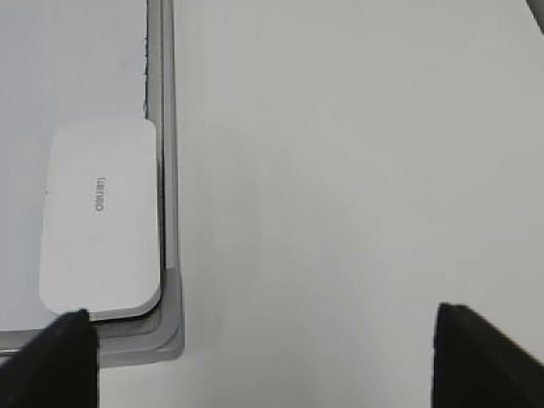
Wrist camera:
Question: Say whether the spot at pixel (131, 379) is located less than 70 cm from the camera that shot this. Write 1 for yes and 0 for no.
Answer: 1

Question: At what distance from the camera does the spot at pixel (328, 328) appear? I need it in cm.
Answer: 35

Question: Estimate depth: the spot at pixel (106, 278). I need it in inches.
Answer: 13

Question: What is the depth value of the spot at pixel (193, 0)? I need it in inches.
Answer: 20

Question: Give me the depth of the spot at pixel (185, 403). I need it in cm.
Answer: 32

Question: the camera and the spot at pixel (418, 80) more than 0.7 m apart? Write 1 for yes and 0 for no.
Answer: 0

